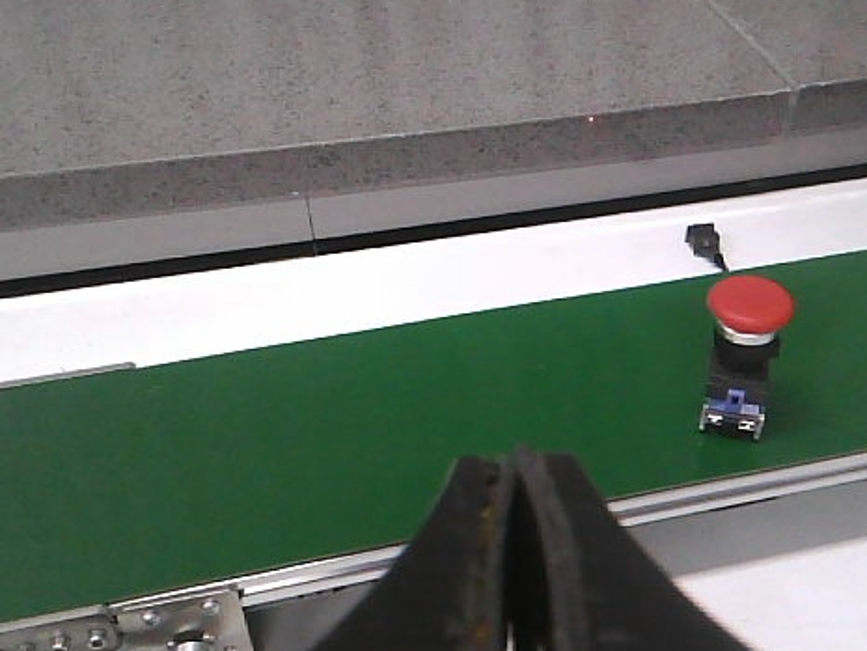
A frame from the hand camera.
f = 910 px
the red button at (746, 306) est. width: 1.5 in
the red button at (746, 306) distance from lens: 16.4 in
